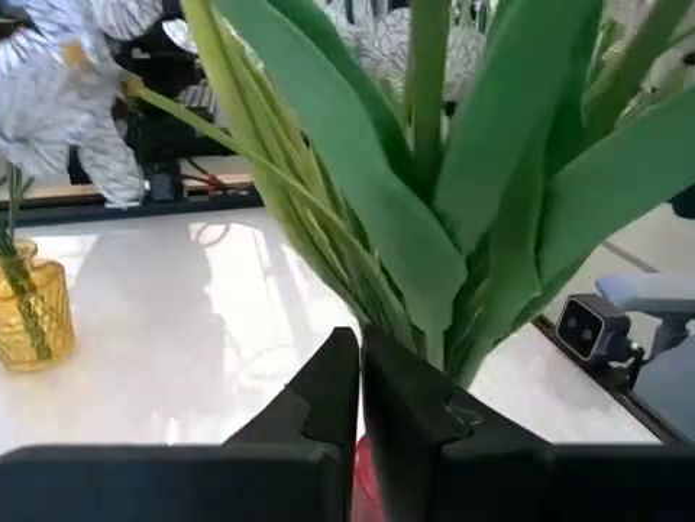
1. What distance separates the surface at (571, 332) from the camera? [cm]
42.6 centimeters
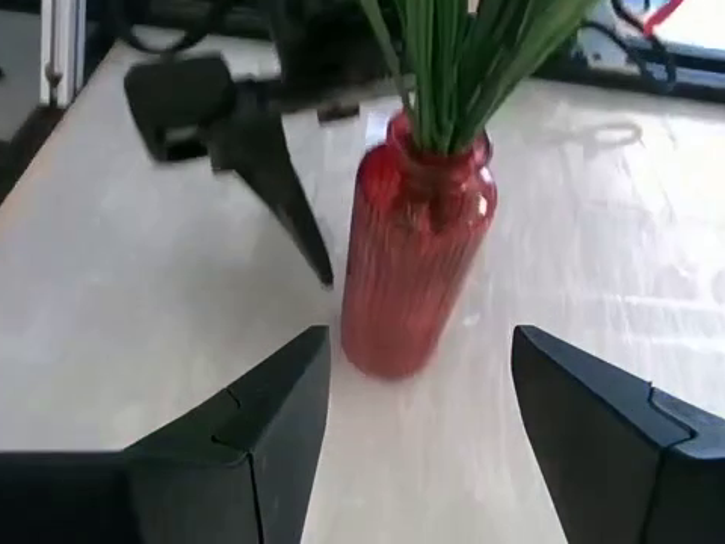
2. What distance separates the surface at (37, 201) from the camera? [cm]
29.5 centimeters
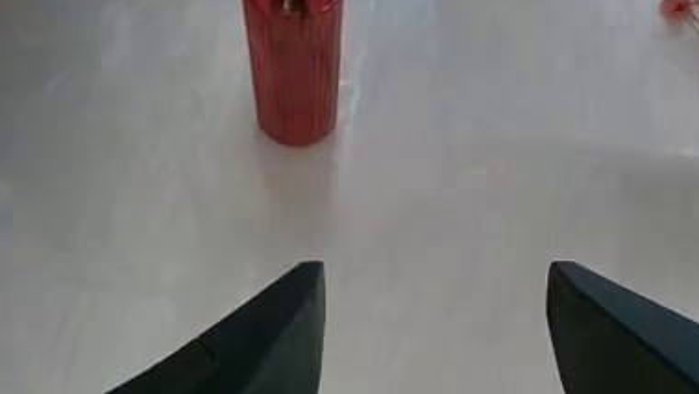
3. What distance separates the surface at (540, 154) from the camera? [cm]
39.1 centimeters
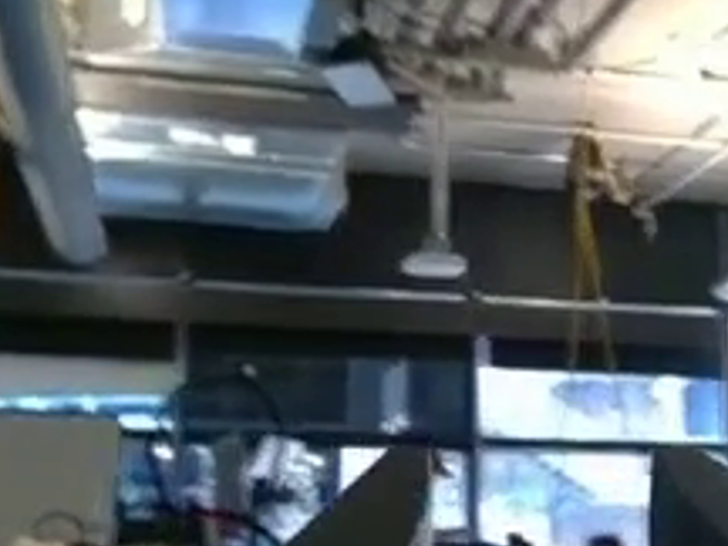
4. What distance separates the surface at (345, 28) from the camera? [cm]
341.0 centimeters
